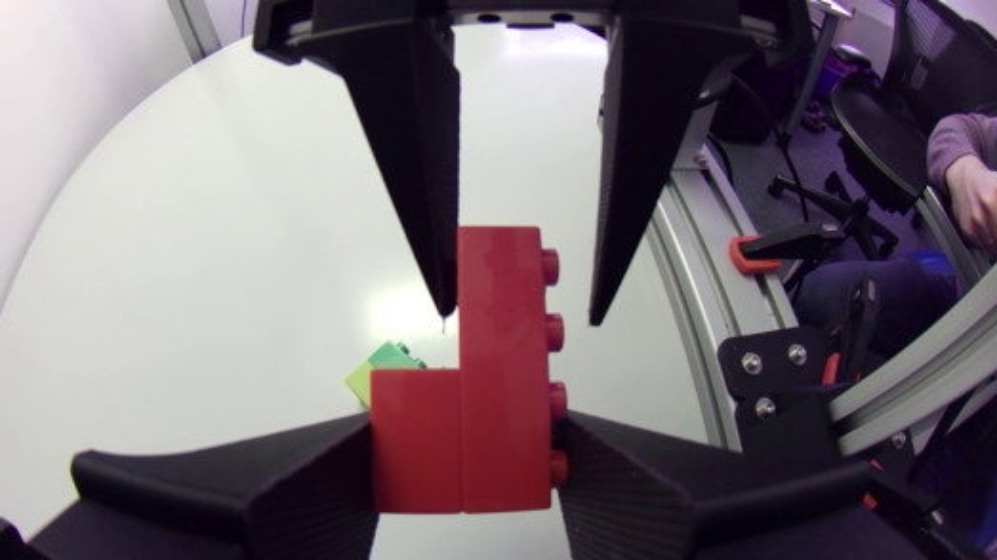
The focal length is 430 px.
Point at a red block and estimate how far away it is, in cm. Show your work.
Pixel: (504, 355)
Endpoints: (505, 229), (505, 509)
Size in the image = 509 - 229 = 280 px
True size ~ 5.7 cm
Distance = focal length * true size / size in the image = 430 * 5.7 / 280 = 8.8 cm
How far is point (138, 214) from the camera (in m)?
0.407
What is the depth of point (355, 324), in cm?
30.5
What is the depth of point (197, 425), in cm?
26.8
